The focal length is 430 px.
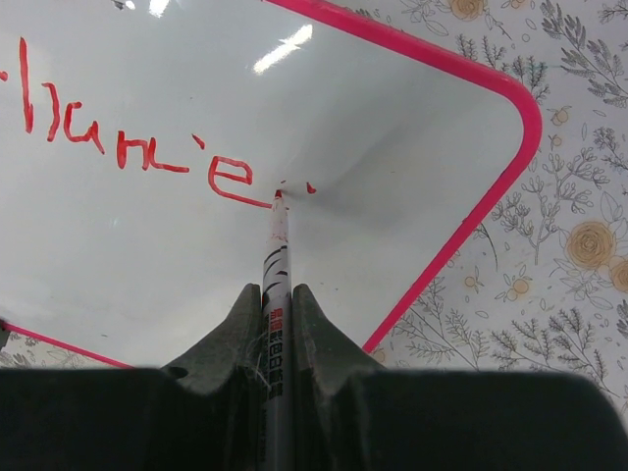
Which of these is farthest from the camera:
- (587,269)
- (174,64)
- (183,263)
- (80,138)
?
(587,269)

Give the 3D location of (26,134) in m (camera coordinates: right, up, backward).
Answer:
(-0.136, 0.048, -0.190)

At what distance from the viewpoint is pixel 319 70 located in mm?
153

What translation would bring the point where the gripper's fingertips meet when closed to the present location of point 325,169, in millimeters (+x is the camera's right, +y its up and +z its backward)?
(17, 48, -30)

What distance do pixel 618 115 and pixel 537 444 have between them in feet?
1.38

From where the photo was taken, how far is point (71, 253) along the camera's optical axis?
0.24 m

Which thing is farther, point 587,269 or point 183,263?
point 587,269

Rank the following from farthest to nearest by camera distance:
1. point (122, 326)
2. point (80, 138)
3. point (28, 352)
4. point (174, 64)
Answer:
1. point (28, 352)
2. point (122, 326)
3. point (80, 138)
4. point (174, 64)

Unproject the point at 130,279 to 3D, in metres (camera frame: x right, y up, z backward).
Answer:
(-0.112, -0.027, -0.249)

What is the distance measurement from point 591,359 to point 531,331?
57mm

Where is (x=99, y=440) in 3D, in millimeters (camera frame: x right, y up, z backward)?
(-15, -14, -28)

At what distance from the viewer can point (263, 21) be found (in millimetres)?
148

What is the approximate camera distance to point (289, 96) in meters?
0.16

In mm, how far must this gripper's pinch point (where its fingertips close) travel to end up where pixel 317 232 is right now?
58

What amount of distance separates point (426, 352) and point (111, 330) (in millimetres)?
249

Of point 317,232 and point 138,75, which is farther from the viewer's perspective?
point 317,232

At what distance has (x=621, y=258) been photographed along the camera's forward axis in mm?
368

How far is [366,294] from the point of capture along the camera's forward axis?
22.3 cm

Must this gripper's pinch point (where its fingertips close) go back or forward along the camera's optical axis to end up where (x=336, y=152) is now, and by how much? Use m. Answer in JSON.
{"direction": "forward", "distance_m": 0.025}

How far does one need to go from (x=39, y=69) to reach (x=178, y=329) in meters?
0.17

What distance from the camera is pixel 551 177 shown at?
0.36m

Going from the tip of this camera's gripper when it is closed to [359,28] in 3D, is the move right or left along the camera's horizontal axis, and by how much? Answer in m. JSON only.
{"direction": "right", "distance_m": 0.028}

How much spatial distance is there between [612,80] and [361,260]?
0.30 metres

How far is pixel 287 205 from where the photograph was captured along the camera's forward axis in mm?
193

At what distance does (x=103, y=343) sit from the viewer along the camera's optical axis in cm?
30.2

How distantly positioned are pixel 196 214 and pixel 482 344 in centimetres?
27.2

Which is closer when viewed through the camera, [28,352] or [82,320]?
[82,320]
